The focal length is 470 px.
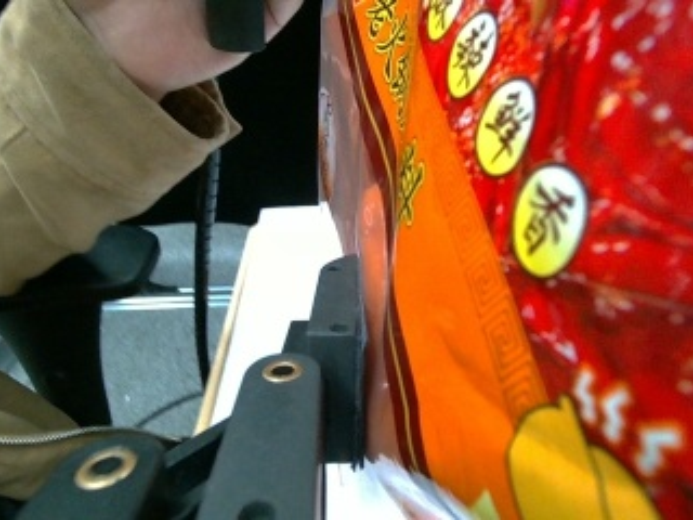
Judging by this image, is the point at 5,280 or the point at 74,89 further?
the point at 5,280

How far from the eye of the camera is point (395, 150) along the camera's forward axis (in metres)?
0.089

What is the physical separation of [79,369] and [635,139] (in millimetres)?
505

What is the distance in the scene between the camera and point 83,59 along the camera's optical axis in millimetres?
211

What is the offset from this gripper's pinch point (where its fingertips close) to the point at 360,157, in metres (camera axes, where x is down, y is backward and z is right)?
(-0.031, -0.001, -0.011)

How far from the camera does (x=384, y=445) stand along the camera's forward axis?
88 millimetres

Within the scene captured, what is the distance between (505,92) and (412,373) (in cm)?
4.5

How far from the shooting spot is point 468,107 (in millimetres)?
67

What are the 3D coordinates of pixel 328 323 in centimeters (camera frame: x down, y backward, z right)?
(1.2, -9.2, -0.3)

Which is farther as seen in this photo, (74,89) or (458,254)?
(74,89)

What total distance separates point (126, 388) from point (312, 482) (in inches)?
48.87

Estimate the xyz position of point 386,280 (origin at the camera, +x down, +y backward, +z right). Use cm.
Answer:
(0.4, -8.7, 0.8)

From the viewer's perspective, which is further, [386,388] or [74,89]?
[74,89]

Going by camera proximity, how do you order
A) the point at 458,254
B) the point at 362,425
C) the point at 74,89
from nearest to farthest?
the point at 458,254 → the point at 362,425 → the point at 74,89

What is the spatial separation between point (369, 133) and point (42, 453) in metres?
0.314

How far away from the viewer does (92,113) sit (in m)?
0.225

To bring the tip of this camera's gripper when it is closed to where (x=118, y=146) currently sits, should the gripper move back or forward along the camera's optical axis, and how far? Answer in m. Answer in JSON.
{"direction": "forward", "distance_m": 0.124}

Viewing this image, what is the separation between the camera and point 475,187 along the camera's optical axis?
0.212ft

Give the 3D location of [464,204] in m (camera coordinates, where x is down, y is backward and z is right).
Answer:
(-0.008, -0.067, 0.017)

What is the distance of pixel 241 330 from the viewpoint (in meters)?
0.349

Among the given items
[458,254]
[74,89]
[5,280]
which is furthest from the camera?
[5,280]

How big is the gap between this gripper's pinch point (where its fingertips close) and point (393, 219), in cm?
2.9

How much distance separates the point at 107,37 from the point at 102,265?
0.227 m

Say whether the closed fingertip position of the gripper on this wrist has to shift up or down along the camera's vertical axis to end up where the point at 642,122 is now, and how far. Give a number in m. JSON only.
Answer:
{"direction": "up", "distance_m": 0.020}

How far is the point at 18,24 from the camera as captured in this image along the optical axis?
212mm

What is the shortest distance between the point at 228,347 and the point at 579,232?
314mm

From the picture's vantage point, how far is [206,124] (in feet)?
0.836
